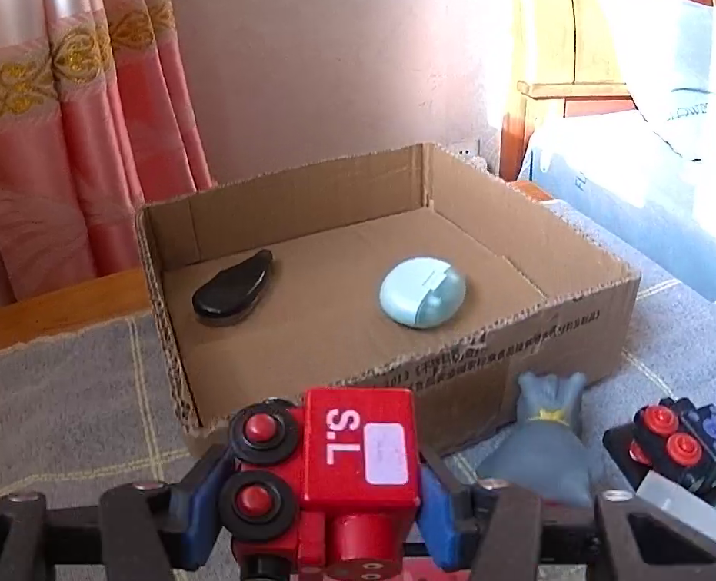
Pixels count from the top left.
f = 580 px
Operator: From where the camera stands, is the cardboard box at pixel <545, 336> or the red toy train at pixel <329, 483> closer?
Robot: red toy train
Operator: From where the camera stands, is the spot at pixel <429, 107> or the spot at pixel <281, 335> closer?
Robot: spot at pixel <281, 335>
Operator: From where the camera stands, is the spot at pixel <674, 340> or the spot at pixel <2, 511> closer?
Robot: spot at pixel <2, 511>
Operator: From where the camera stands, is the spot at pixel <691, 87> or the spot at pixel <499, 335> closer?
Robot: spot at pixel <499, 335>
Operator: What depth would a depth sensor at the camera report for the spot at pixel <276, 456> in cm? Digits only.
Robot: 13.2
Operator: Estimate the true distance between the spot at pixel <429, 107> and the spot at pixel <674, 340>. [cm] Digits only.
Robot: 97.4
